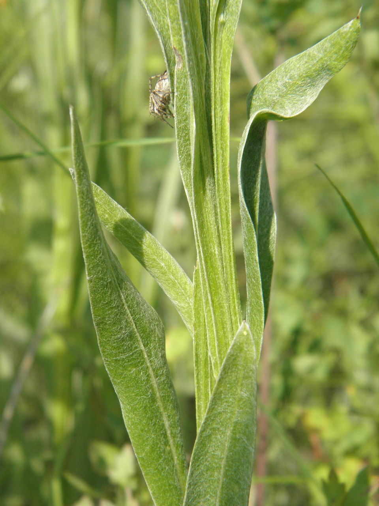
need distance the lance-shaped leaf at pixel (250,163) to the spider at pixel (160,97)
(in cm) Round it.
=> Best guess: 3 cm.
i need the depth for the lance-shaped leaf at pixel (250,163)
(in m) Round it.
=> I'd say 0.13 m.
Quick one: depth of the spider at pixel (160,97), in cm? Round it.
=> The spider at pixel (160,97) sits about 14 cm away.
